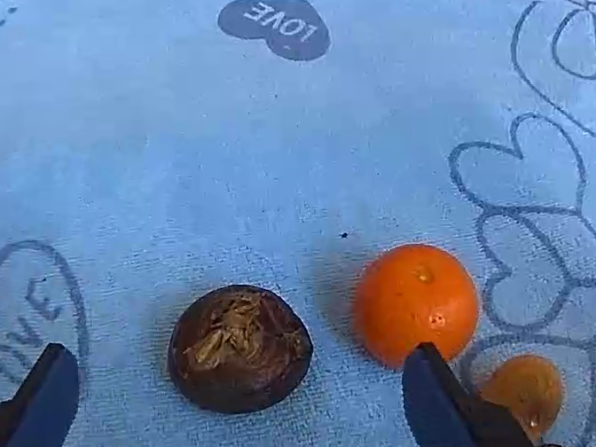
1. With 12 o'clock as straight ahead, which is closer to the direction of the blue towel at (66,137) for a viewer at the camera looking where it looks: 3 o'clock or 9 o'clock?
9 o'clock
2. If an outpainting tool extended the scene outward past the dark brown fruit at (239,349), away from the dull brownish-orange fruit at (525,385), which border would grow, right or left?
Left
3. If you trim the photo inward from its left edge, which gets cut off first, the dull brownish-orange fruit at (525,385) or the dark brown fruit at (239,349)?
The dark brown fruit
